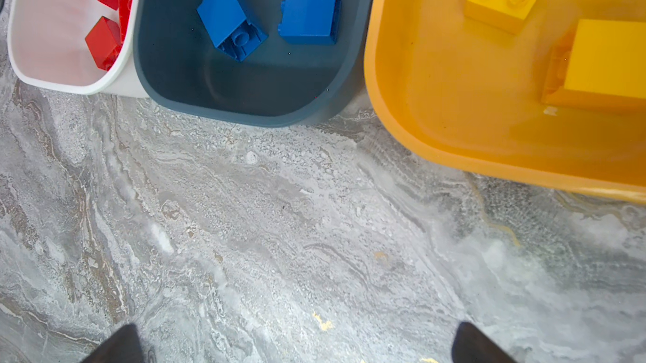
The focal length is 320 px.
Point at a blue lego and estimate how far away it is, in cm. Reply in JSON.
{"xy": [236, 34], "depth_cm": 23.8}
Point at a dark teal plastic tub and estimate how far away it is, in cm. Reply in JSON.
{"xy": [293, 84], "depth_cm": 24.2}
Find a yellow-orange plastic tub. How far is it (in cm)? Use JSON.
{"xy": [456, 77], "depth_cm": 19.8}
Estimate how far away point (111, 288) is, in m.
0.309
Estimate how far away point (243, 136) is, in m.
0.261
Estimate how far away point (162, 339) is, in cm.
28.0
